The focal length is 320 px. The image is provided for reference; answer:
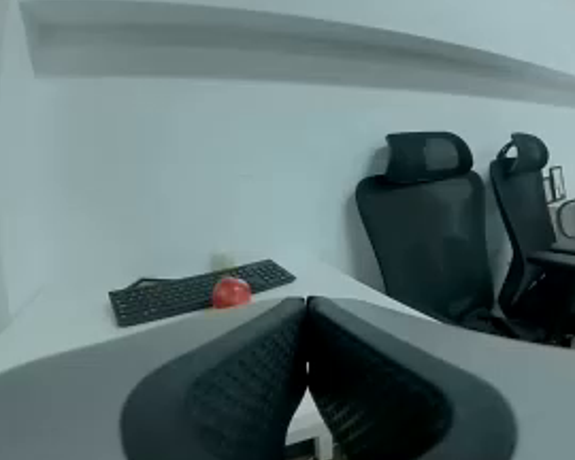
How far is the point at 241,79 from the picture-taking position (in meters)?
0.906

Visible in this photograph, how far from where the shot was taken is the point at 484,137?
1.315 metres

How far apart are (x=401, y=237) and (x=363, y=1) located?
79.4 cm

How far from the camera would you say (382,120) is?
1.099 metres

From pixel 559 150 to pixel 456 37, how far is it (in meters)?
1.258

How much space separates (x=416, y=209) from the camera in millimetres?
1073

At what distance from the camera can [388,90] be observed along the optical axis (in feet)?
3.580

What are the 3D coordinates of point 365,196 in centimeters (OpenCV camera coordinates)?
(25.6, -10.4, 104.5)

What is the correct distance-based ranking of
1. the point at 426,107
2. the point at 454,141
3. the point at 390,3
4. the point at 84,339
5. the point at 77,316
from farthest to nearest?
the point at 426,107, the point at 454,141, the point at 390,3, the point at 77,316, the point at 84,339

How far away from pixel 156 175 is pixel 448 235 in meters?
0.980

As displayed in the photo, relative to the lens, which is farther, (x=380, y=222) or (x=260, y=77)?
(x=380, y=222)

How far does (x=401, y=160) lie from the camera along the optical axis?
40.33 inches

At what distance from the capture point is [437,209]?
42.71 inches

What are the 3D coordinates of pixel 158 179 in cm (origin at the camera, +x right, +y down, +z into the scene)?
(-36.5, -13.0, 87.8)

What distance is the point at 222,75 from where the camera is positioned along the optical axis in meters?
0.884

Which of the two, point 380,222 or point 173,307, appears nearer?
point 173,307

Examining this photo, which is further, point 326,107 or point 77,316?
point 326,107

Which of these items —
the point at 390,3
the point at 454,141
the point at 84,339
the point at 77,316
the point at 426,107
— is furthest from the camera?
the point at 426,107

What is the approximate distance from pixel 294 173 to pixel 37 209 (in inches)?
29.92

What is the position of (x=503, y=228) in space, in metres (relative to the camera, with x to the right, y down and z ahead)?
(1.006, 0.038, 1.355)

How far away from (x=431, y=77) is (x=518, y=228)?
0.729 metres

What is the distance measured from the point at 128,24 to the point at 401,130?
100.7 centimetres

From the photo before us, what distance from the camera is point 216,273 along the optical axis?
870 millimetres
